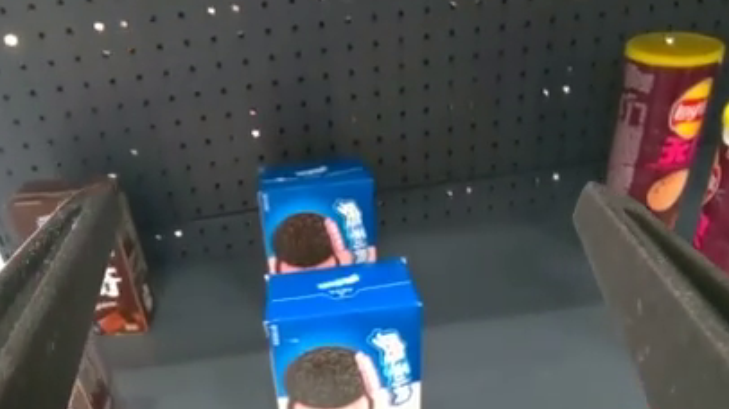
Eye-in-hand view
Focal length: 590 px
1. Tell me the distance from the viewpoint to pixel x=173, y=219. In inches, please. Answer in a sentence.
Measured from the camera, pixel x=173, y=219 is 25.0 inches away.
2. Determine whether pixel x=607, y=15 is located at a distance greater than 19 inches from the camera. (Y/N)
Y
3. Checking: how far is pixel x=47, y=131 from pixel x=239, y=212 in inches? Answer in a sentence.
Pixel x=239, y=212 lies at a distance from pixel x=47, y=131 of about 8.4 inches.
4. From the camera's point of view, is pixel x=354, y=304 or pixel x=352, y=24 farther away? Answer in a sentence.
Comparing how far pixel x=352, y=24 and pixel x=354, y=304 are from the camera, the farther is pixel x=352, y=24.
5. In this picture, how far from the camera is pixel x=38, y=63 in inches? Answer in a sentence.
The depth of pixel x=38, y=63 is 20.8 inches.
